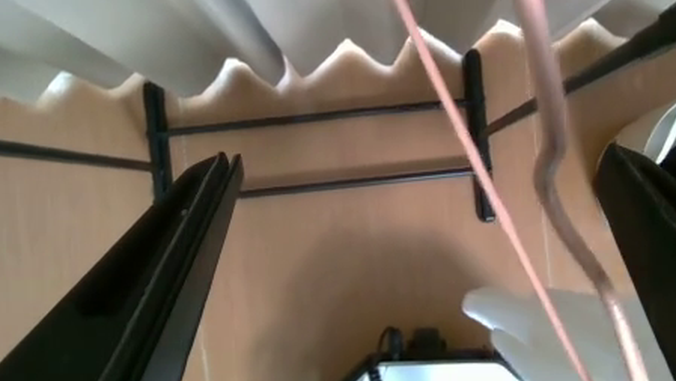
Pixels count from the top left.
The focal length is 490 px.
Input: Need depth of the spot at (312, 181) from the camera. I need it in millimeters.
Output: 1169 mm
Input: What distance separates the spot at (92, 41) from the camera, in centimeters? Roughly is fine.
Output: 79 cm
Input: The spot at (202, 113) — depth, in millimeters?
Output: 1194 mm
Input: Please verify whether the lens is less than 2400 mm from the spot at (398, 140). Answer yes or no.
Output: Yes
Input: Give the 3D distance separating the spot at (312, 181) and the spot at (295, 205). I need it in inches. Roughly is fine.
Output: 3 in
